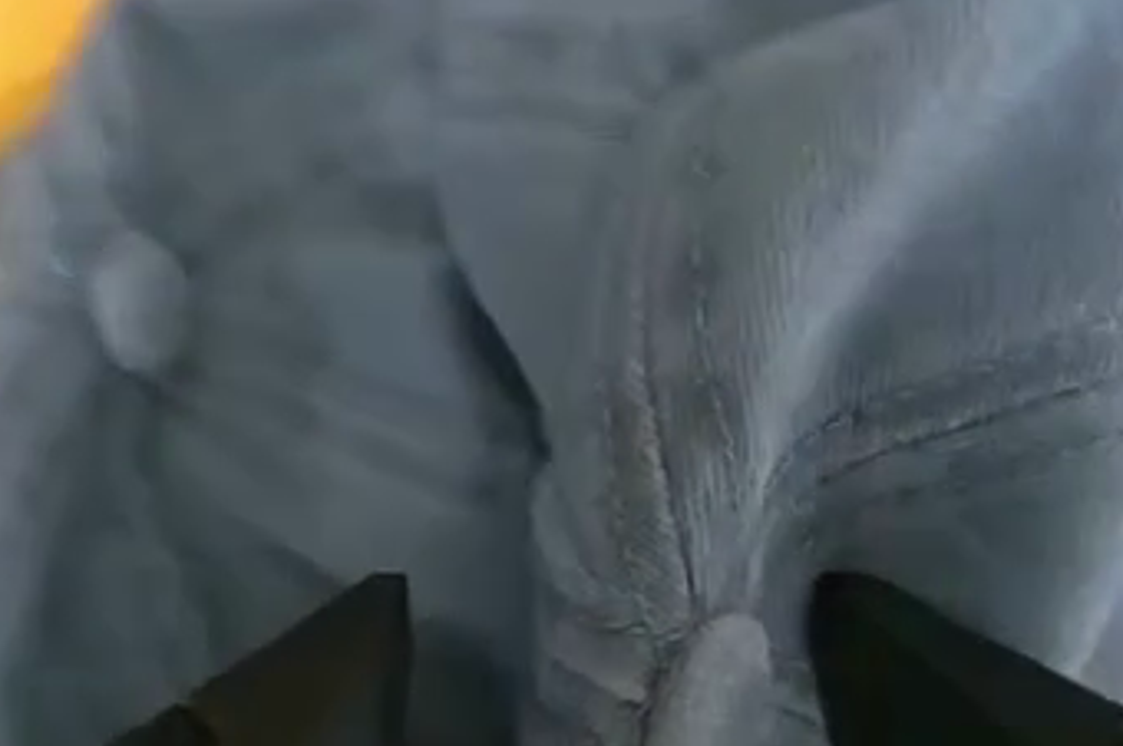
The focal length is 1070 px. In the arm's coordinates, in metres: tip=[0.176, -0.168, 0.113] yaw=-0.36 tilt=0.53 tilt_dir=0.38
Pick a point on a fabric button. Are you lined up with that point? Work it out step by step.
Fabric button: pixel (715, 704)
Where the gripper would land: (581, 620)
Error right in the picture ≈ 0.001 m
Error up in the picture ≈ -0.004 m
Picture right, in the arm's axes = (cos(yaw), sin(yaw)) = (cos(-0.36), sin(-0.36)) = (0.936, -0.352)
Picture up, in the arm's axes = (-sin(yaw), cos(yaw)) = (0.352, 0.936)
Move = error right × picture right + error up × picture up = 0.001 × (0.936, -0.352) + (-0.004) × (0.352, 0.936) = (0.000, -0.004) m
New position = tip + move = (0.176, -0.168) + (0.000, -0.004) = (0.176, -0.172) m
Distance to move = √(0.000² + (-0.004)²) = 0.004 m
Lined up (within 0.02 m)? 0.004 < 0.02, so yes
